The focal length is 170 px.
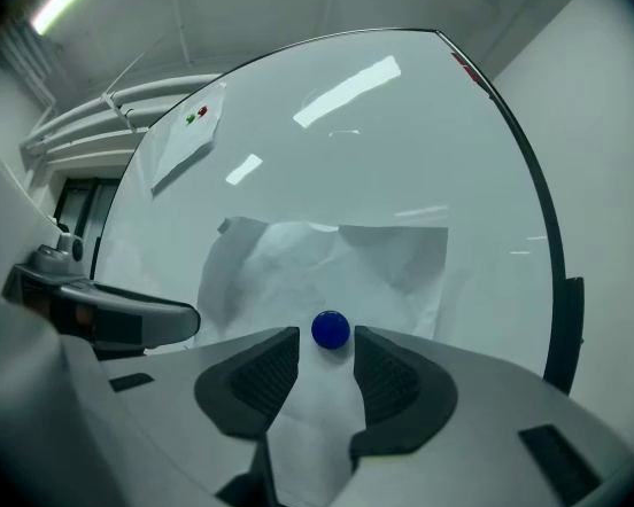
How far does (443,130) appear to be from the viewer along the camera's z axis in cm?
13.2

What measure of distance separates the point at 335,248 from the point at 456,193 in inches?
4.68

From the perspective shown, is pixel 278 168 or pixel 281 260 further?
pixel 278 168

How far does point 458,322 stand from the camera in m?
0.103

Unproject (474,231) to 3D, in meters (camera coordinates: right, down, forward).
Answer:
(0.130, -0.017, 0.111)

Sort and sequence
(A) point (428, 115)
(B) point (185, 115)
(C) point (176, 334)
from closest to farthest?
1. (C) point (176, 334)
2. (A) point (428, 115)
3. (B) point (185, 115)

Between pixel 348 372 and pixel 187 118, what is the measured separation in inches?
23.34

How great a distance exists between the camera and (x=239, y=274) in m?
0.164

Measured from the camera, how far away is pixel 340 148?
16.4 centimetres

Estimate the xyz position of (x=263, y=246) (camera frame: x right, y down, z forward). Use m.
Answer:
(-0.051, -0.007, 0.163)

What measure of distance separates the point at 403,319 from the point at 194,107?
0.667 m

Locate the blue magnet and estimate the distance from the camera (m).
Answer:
(330, 330), 0.124 m

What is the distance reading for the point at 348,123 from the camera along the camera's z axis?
168 mm

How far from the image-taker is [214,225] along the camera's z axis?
196mm

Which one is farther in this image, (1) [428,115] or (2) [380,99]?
(2) [380,99]

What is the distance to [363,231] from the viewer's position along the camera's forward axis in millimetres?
137

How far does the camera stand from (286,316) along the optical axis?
14.2 cm

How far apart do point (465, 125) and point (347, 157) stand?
14.6 centimetres
